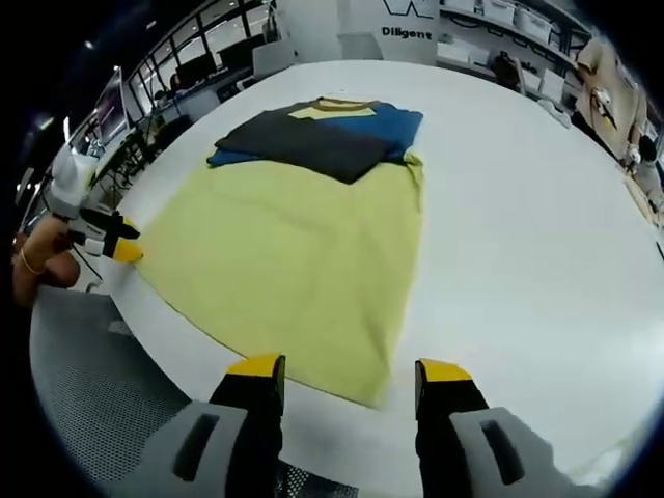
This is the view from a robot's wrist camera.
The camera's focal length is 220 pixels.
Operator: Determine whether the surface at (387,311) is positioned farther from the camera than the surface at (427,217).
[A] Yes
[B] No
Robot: [B]
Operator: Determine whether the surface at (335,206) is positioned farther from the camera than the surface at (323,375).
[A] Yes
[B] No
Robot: [A]
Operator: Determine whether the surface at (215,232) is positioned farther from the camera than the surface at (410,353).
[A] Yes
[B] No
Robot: [A]
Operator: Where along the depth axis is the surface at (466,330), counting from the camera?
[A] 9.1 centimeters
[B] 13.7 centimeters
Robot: [B]
